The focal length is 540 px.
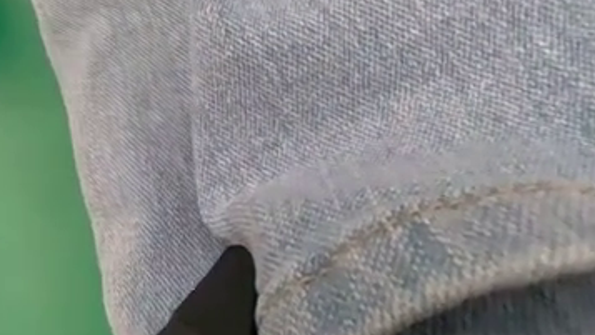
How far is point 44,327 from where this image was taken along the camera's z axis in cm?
21.1

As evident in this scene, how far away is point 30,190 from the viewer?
210 millimetres

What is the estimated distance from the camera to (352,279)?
7.7 cm

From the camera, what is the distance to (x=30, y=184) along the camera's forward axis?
0.690 feet

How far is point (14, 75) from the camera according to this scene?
0.21 meters

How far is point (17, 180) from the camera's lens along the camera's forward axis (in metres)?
0.21

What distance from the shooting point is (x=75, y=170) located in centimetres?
20.7

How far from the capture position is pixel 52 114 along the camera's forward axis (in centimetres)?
20.7
